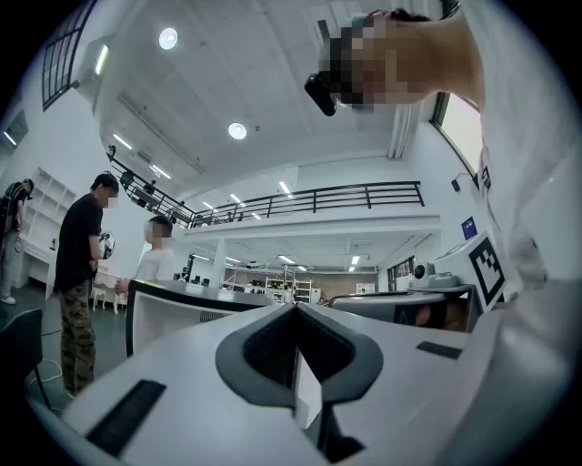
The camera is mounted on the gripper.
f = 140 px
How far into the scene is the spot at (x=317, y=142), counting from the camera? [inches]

141.3 in.

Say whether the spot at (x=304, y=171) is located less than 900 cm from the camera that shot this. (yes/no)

Yes.

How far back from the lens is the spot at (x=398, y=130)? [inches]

92.0 in.

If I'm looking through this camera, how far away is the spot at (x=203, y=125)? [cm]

300.6 cm.

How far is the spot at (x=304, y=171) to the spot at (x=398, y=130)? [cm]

279.1 cm.

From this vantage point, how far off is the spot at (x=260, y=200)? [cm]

406.1 cm.

